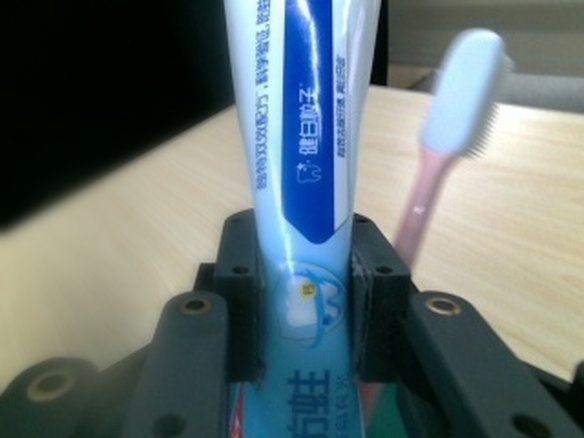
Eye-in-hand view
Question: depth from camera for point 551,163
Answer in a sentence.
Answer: In this image, the depth of point 551,163 is roughly 11.7 inches.

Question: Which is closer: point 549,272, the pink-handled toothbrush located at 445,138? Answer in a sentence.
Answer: When point 549,272 and the pink-handled toothbrush located at 445,138 are compared by distance to the camera, the closer is the pink-handled toothbrush located at 445,138.

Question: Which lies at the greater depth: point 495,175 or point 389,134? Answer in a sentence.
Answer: In terms of distance to the camera, between point 495,175 and point 389,134 the larger belongs to point 389,134.

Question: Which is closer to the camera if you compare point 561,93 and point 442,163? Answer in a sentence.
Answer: Of point 561,93 and point 442,163, the lower depth value goes to point 442,163.

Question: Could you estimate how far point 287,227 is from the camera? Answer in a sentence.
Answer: The distance between the lens and point 287,227 is 3.3 inches.

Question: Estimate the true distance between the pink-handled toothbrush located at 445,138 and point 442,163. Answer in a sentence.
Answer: As the crow flies, the pink-handled toothbrush located at 445,138 to point 442,163 is 0.7 inches.

